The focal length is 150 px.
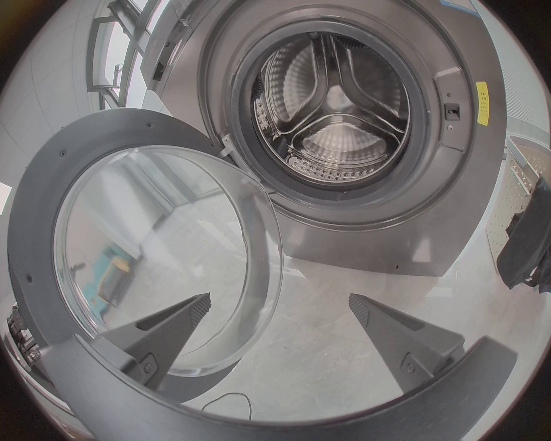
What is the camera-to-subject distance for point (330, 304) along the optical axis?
0.439 metres

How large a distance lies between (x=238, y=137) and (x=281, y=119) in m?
0.320

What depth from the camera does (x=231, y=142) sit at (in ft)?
0.946

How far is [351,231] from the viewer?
331mm

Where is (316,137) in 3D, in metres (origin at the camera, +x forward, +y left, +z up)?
(0.478, -0.143, 0.293)

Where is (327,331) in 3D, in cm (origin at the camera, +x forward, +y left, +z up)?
(38.4, -16.1, -34.4)

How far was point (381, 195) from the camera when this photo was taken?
223 millimetres

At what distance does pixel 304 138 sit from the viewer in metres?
0.503

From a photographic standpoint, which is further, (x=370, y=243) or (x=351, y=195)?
(x=370, y=243)

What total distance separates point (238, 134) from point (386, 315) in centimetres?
32.2

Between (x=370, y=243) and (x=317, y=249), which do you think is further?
(x=317, y=249)

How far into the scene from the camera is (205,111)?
0.243 meters

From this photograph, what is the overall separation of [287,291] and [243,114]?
0.580m

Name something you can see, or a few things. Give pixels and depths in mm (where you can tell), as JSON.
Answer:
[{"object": "door", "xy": [161, 253]}, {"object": "clothes", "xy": [528, 241]}, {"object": "drum", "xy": [333, 109], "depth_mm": 375}]

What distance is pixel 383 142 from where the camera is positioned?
0.368 m

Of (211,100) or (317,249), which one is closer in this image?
(211,100)

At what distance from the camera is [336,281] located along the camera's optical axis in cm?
48.6

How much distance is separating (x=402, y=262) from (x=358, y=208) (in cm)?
23.5
